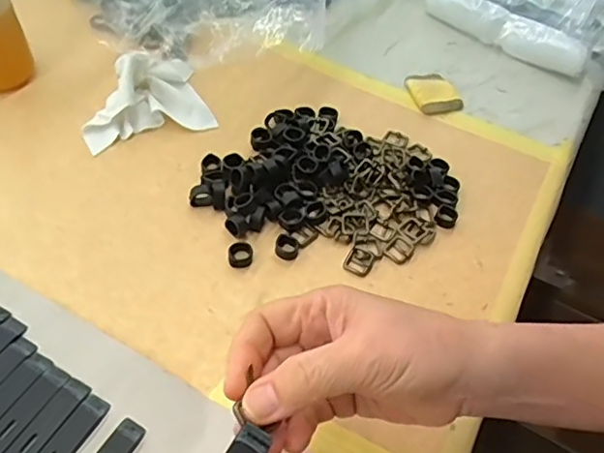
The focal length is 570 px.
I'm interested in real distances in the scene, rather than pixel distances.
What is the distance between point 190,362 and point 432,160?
282 mm

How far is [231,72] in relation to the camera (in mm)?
574

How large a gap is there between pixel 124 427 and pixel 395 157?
0.32m

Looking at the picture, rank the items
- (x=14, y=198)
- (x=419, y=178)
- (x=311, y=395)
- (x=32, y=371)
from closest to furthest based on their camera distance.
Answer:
(x=311, y=395), (x=32, y=371), (x=14, y=198), (x=419, y=178)

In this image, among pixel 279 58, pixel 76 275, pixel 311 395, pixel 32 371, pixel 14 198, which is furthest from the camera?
pixel 279 58

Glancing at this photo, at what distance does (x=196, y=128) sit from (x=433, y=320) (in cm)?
31.1

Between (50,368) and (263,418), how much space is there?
0.551 ft

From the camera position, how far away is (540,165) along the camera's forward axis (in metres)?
0.53

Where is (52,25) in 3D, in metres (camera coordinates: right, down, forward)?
(-0.273, -0.220, 0.621)

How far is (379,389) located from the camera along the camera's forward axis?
0.871 feet

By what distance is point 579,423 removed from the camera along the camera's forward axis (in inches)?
12.43

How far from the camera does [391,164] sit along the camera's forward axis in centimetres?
50.1

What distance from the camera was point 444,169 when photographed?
19.65 inches

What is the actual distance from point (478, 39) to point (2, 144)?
0.53m

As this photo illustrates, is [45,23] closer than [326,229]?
No

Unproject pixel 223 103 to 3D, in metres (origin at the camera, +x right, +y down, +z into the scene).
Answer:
(-0.077, -0.121, 0.554)

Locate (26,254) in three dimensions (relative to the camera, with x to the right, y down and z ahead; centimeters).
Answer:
(-19.8, 2.0, 40.7)

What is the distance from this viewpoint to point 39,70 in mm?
550

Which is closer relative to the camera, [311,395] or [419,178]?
[311,395]

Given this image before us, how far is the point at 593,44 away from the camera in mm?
652

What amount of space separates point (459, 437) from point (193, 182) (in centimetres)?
27.8

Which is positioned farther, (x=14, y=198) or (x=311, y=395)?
(x=14, y=198)

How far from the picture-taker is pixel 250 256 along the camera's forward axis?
42.3 centimetres
